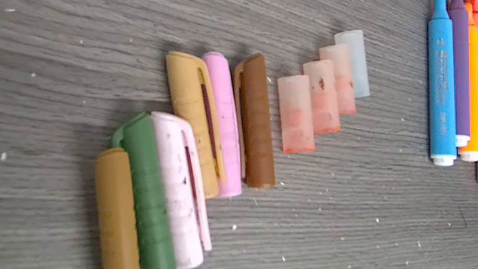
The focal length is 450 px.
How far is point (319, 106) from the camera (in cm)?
23.3
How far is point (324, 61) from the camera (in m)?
0.236
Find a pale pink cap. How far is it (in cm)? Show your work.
Position in the image: (336, 53)
Opposite edges: (334, 45), (342, 113)
Size in the image = √((342 − 334)² + (113 − 45)²) = 68 px
Actual size ≈ 3.5 cm
Depth = focal length × actual size / size in the image = 450 × 3.5 / 68 = 23.2 cm
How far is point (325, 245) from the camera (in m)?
0.240
